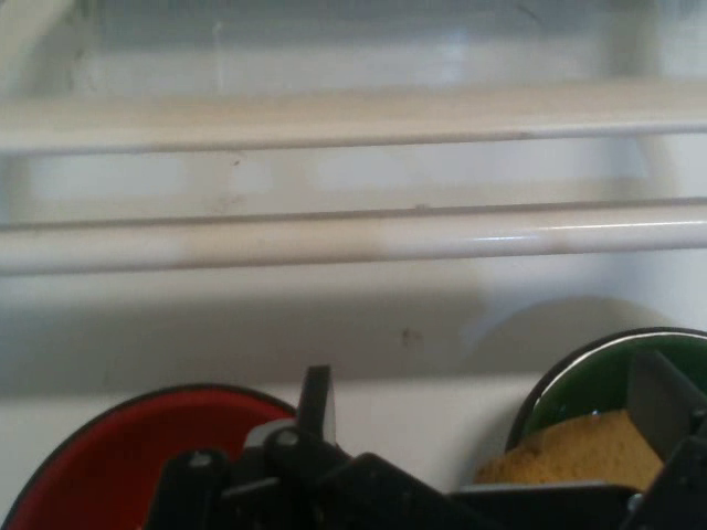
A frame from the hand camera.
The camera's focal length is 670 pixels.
### How far would I have to move to get from the red bowl at (123, 465) to the green plate at (597, 381) in a straight line?
A. 8.8 cm
B. 21.5 cm
C. 33.7 cm
D. 13.7 cm
B.

### Find the real distance, not the image one, between pixel (236, 220) and pixel (91, 305).
A. 7.3 cm
B. 28.8 cm
C. 57.3 cm
D. 14.5 cm
D.

### camera to pixel (218, 208) distance pls
A. 23.1 cm
B. 64.1 cm
C. 13.9 cm
D. 38.5 cm
D.

### What's the camera's distance to the green plate at (597, 381)?
A. 53.6 cm
B. 30.6 cm
C. 164.7 cm
D. 94.0 cm
B.

